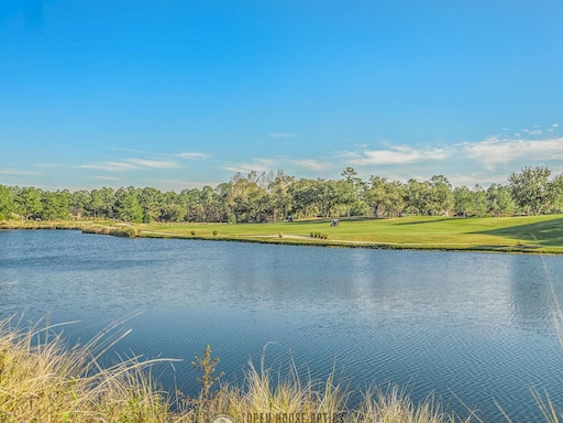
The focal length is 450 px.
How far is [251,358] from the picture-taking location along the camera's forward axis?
9917 millimetres

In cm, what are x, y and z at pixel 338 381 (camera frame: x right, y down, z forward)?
(109, 327, 868)

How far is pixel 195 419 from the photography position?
567cm

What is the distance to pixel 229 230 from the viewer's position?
212ft

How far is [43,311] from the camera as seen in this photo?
1445 cm

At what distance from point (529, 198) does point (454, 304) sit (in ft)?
226

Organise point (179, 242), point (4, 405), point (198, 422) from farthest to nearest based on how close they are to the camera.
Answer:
point (179, 242), point (198, 422), point (4, 405)

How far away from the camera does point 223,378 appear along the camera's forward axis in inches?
341

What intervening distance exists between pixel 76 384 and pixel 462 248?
1440 inches

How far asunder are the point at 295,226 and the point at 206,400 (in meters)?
66.5

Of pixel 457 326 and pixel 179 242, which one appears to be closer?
pixel 457 326

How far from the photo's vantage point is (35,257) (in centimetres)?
3253

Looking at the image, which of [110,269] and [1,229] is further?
[1,229]

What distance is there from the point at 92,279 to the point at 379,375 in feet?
55.5

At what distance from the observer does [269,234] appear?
56.6 metres

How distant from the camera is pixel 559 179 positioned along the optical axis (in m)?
74.5

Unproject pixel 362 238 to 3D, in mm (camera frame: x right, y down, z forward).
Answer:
(8368, 2822, 47116)

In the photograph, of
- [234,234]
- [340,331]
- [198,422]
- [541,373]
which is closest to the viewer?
[198,422]

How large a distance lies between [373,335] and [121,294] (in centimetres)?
1053

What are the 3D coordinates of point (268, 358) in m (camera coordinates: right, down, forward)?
(-0.29, 3.29, 10.08)

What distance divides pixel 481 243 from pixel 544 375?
33613 mm

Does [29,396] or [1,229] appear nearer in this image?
[29,396]

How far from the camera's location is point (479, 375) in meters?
9.40
